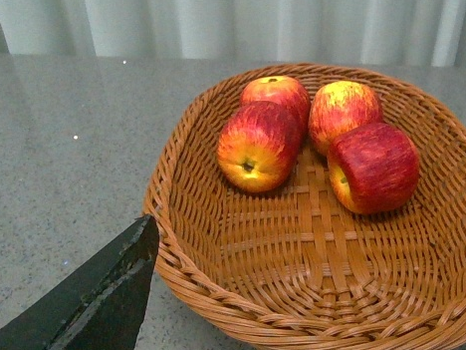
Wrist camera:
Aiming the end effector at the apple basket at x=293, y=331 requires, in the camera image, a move down.
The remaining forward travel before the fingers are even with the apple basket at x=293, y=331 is 2.7 cm.
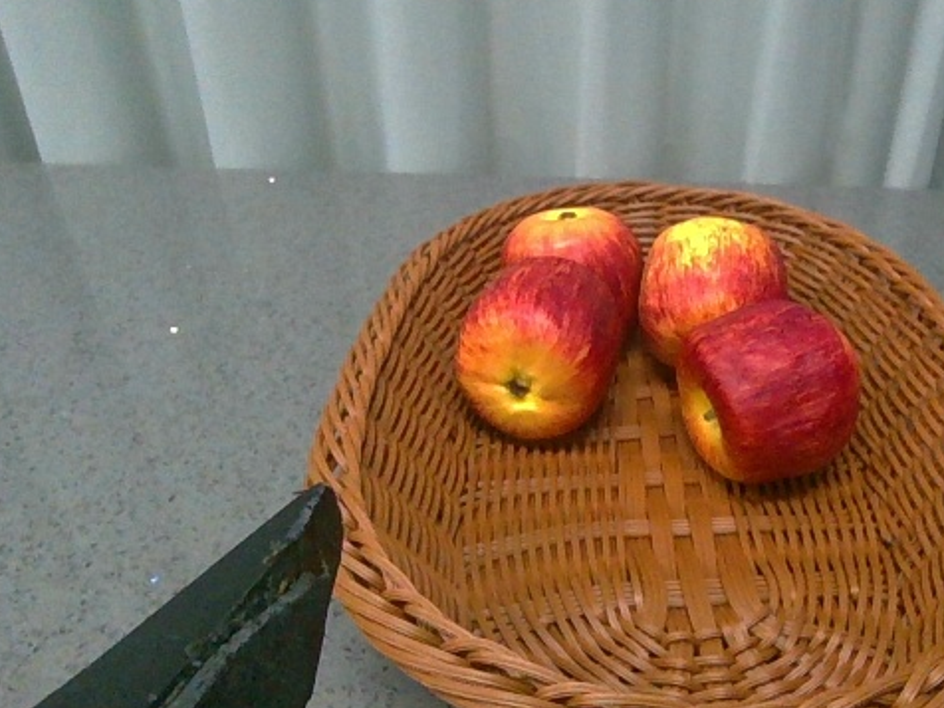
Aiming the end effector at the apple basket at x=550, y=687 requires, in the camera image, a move down.
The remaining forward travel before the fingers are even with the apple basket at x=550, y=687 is 3.3 cm.
